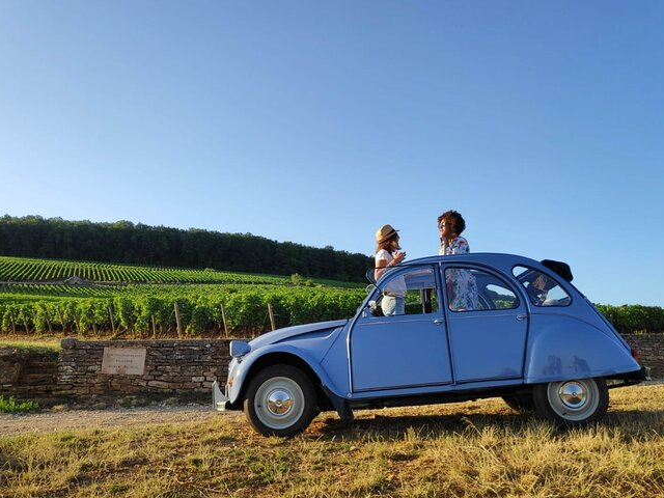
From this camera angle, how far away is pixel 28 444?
5.49 metres

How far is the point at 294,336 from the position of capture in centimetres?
564

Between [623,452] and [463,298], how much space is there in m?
1.94

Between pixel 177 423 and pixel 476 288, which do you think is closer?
pixel 476 288

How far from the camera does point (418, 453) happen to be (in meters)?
4.60

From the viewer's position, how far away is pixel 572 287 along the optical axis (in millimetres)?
5538

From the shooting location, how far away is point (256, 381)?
5.43m

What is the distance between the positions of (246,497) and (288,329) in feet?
7.07

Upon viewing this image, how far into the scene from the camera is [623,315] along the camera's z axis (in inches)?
925

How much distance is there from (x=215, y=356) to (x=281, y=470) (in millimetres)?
9205

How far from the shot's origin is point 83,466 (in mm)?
4618

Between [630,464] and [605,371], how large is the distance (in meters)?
1.36

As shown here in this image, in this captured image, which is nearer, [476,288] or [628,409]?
[476,288]

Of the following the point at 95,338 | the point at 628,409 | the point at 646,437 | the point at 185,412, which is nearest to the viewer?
the point at 646,437

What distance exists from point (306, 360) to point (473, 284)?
191 cm

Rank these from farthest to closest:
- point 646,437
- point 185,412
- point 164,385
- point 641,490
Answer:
point 164,385, point 185,412, point 646,437, point 641,490

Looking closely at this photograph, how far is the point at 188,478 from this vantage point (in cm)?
425

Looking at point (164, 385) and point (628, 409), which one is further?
point (164, 385)

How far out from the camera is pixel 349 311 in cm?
1828

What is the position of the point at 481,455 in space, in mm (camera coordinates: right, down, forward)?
(1207, 1668, 4285)

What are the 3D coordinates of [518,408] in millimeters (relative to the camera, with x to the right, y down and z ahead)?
(2258, 1933, 6446)

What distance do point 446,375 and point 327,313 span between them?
41.2 ft

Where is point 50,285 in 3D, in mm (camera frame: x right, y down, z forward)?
(-30489, 4012, 58082)
